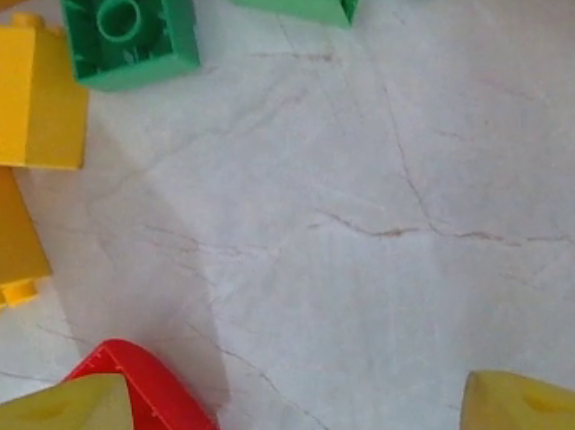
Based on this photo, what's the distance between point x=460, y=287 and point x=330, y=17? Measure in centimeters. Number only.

8.3

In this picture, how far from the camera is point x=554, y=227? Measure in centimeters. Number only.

17.8

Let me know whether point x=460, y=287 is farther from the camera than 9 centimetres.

yes

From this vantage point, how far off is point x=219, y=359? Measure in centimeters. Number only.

19.9

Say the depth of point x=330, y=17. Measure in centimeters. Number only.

17.7

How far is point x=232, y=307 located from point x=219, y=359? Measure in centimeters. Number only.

1.6

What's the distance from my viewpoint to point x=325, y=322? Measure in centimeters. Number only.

19.2

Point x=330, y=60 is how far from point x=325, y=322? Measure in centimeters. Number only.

7.6

